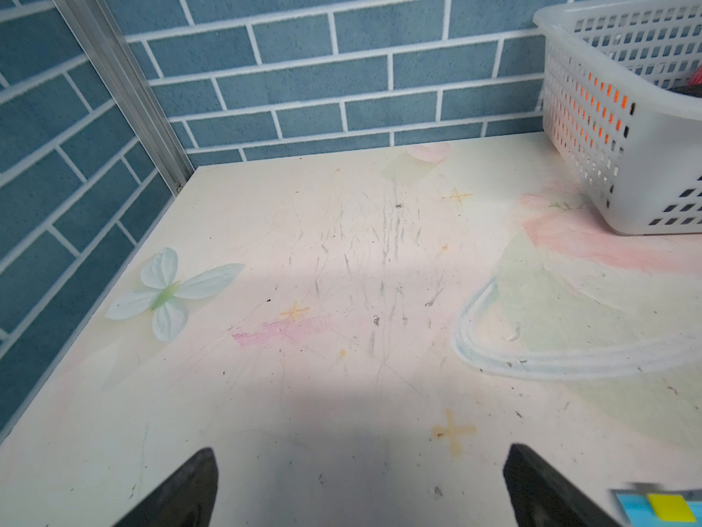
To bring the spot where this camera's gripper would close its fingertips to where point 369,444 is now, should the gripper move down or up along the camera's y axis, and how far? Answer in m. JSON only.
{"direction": "down", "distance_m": 0.038}

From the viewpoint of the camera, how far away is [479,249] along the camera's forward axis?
9.92 inches

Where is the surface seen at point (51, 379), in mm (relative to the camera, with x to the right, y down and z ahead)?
(-225, 82, 224)

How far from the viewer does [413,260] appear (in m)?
0.25

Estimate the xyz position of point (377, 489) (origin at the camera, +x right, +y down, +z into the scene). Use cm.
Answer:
(1.4, 11.0, 14.5)

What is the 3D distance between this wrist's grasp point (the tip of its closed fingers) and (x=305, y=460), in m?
0.09

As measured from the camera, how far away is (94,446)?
0.18m

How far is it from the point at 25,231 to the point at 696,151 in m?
0.53

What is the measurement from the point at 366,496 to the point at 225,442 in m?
0.09

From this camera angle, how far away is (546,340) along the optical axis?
187 millimetres

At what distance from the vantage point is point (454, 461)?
148 mm

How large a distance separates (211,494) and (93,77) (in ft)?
1.54

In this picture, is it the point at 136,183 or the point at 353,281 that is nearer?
the point at 353,281

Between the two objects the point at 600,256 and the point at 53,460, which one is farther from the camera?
the point at 600,256

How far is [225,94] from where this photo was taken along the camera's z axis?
0.40 meters

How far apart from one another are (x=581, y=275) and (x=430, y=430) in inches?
6.46

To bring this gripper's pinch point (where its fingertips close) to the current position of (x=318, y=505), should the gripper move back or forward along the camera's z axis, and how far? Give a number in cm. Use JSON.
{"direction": "forward", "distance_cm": 5.4}

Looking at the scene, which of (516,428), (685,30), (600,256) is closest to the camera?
(516,428)

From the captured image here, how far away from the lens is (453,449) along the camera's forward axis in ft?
0.50

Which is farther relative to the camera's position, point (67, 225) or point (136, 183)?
point (136, 183)

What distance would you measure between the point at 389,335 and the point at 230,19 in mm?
366

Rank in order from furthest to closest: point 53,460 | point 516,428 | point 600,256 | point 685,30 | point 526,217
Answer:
point 685,30, point 526,217, point 600,256, point 53,460, point 516,428

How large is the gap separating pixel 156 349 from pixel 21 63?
300 mm

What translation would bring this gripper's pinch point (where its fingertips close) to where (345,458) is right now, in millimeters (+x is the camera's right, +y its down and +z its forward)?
(-5, 43, 68)

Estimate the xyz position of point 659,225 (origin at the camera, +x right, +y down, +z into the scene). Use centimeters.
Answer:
(23.7, -2.7, 22.1)

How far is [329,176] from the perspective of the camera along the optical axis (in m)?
0.37

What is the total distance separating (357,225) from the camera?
0.977ft
